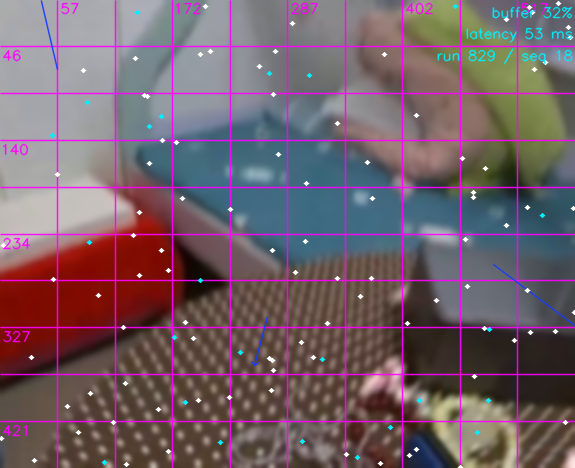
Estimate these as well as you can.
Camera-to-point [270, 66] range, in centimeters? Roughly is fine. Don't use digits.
One hundred seventy-one centimetres
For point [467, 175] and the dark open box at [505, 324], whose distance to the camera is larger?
Point [467, 175]
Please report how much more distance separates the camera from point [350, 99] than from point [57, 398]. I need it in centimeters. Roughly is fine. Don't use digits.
Thirty-eight centimetres
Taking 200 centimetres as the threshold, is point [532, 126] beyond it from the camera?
No
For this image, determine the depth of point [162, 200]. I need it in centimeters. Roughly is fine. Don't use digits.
One hundred thirty-four centimetres
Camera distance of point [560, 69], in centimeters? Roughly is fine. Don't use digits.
One hundred thirty-nine centimetres
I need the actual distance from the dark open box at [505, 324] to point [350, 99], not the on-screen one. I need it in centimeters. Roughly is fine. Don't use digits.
One hundred thirty-one centimetres
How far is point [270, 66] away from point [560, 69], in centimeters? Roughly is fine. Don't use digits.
One hundred one centimetres
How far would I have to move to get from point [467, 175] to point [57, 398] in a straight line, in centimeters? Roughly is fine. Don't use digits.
One hundred twenty-six centimetres
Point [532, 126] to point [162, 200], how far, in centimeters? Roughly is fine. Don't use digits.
One hundred seven centimetres
